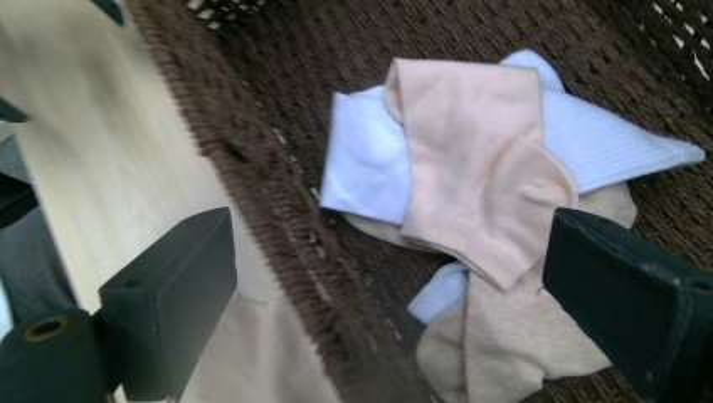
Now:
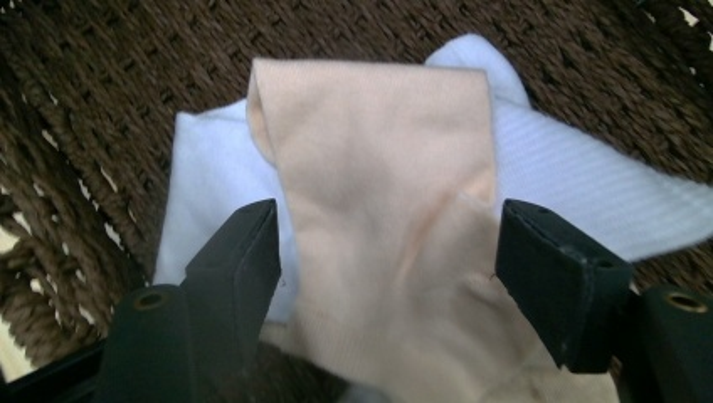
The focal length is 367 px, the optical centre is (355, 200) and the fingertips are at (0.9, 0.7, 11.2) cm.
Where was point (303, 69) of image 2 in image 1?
[426, 64]
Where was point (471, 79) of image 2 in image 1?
[528, 73]
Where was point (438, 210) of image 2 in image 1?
[506, 148]
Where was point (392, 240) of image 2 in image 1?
[476, 165]
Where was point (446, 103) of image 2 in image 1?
[512, 86]
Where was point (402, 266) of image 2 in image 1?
[481, 182]
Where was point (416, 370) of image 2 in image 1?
[488, 248]
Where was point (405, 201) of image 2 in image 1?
[485, 141]
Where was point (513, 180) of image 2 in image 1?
[553, 134]
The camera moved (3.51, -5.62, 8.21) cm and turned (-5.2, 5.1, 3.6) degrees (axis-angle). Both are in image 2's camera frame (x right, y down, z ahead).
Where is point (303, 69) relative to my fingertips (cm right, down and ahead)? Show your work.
Match in image 1: (426, 64)
Lens distortion: small
Corrected for the turn = (426, 64) rotated by (5.2, -5.1, -3.6) degrees = (385, 23)
Disparity in x = 385 - 303 = 82 px
Pixels from centre = 385 - 355 = 30 px
Depth = (focal length · move right - pixels from centre · move ahead) / disparity = (367 · 3.51 - 30 · 8.21) / 82 = (1288.17 - 246.3) / 82 = 1041.87 / 82 = 12.7 cm
Right of the camera = (x - centre x) · depth / focal length = (303 - 355) · 12.7 / 367 = -1.8 cm
Down from the camera = (y - centre y) · depth / focal length = (69 - 200) · 12.7 / 367 = -4.5 cm
From the fingertips = (right, down, depth) - fingertips = (-1.8, -4.5, 12.7) - (0.9, 0.7, 11.2) = (-2.7, -5.2, 1.5) cm
Between the fingers? no
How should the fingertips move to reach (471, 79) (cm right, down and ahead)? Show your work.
Match in image 1: (528, 73)
Lens distortion: small
Corrected for the turn = (528, 73) rotated by (5.2, -5.1, -3.6) degrees = (486, 30)
Disparity in y = 30 - 79 = -49 px
Pixels from centre = 30 - 200 = -170 px
Depth = (focal length · move down - pixels from centre · move ahead) / disparity = (367 · (-5.62) - (-170) · 8.21) / (-49) = (-2062.54 - (-1395.7)) / (-49) = -666.84 / (-49) = 13.6 cm
Right of the camera = (x - centre x) · depth / focal length = (471 - 355) · 13.6 / 367 = 4.3 cm
Down from the camera = (y - centre y) · depth / focal length = (79 - 200) · 13.6 / 367 = -4.5 cm
From the fingertips = (right, down, depth) - fingertips = (4.3, -4.5, 13.6) - (0.9, 0.7, 11.2) = (3.4, -5.2, 2.4) cm
Between the fingers? no
